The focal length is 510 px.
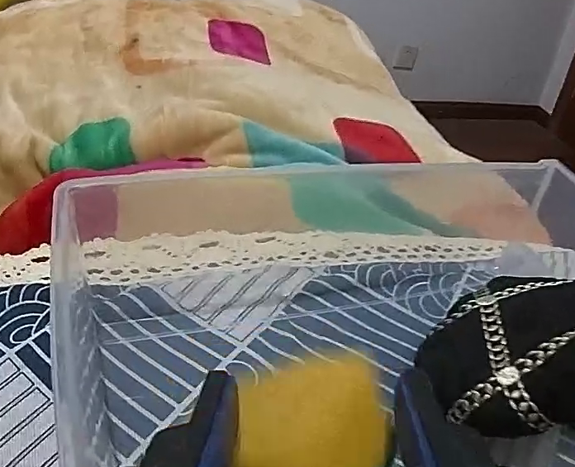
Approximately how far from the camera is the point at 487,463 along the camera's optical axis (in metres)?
0.081

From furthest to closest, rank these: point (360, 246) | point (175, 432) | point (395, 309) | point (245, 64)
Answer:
point (245, 64) > point (360, 246) > point (395, 309) > point (175, 432)

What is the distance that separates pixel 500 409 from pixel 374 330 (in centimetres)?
9.3

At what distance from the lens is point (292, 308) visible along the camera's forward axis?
239 millimetres

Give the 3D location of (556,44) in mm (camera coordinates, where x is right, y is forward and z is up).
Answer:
(1194, 1949, 872)

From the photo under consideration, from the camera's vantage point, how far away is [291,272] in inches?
10.16

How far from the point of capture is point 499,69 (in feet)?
6.369

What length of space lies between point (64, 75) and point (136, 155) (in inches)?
6.91

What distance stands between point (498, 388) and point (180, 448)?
0.108 meters

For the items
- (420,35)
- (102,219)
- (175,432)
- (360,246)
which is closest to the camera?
(175,432)

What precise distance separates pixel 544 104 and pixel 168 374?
2.396m

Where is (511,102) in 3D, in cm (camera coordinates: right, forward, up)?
(100.9, 210.0, 60.9)

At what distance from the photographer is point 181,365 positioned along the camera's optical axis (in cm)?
20.3

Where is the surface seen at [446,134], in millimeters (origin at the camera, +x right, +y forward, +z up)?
(604, 1857, 385)

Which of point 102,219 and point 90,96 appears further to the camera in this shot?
point 90,96

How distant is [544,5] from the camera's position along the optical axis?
178.7 cm

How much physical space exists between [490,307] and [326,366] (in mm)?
83

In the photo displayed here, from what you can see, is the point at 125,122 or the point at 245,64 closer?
the point at 125,122

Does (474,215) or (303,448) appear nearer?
(303,448)

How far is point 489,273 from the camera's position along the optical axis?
0.924 feet

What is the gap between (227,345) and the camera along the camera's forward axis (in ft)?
0.709

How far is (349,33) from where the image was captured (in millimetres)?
762

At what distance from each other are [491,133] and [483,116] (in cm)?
14.2
